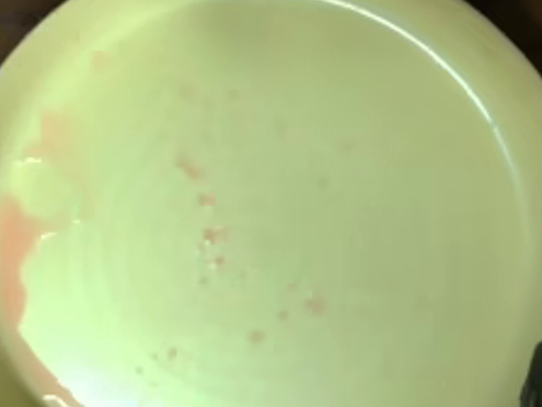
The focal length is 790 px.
the spot at pixel (136, 383) camera depth: 25.3 cm.
est. distance the spot at pixel (59, 359) to the spot at pixel (533, 304): 14.4 cm.
camera-to-spot at pixel (487, 364) distance: 25.7 cm.
viewer distance to the spot at pixel (533, 304): 25.1 cm.
range to the spot at pixel (59, 359): 25.0 cm.
real distance the spot at pixel (468, 115) to the spot at pixel (83, 163): 11.6 cm.
